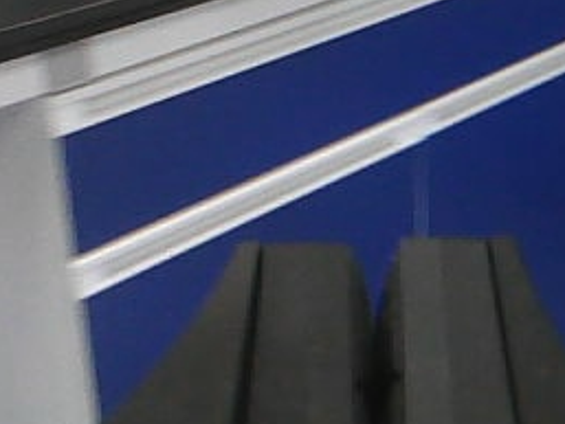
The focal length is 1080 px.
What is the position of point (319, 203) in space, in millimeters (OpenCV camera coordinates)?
(37, -8, 1086)

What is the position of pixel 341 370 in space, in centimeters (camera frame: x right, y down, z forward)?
(0.5, 1.4, 9.9)

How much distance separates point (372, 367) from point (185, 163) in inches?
34.03

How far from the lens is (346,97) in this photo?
1.055m

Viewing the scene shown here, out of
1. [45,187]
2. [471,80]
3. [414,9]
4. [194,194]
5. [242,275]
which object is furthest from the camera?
[471,80]

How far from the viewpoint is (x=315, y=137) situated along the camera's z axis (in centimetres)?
104.9

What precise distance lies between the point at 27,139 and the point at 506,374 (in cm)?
83.6

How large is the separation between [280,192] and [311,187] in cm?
3.9

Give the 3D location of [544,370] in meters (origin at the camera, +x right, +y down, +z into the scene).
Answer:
(0.023, 0.014, 0.096)

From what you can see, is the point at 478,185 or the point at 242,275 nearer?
the point at 242,275

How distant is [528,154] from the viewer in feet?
4.171

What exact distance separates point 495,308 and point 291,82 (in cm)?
90.8

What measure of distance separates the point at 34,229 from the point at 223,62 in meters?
0.210

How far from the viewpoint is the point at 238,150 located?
997mm

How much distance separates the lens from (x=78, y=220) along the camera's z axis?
3.008 ft

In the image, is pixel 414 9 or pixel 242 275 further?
pixel 414 9

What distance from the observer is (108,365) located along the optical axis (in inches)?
39.09

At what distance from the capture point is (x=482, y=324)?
0.336 ft

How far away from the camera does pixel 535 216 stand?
132.6 cm

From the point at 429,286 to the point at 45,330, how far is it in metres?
0.932

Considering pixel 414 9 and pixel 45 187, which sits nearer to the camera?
pixel 45 187

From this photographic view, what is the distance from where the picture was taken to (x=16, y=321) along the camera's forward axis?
106.2cm

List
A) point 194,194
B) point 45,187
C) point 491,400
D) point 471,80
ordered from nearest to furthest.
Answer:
point 491,400, point 45,187, point 194,194, point 471,80
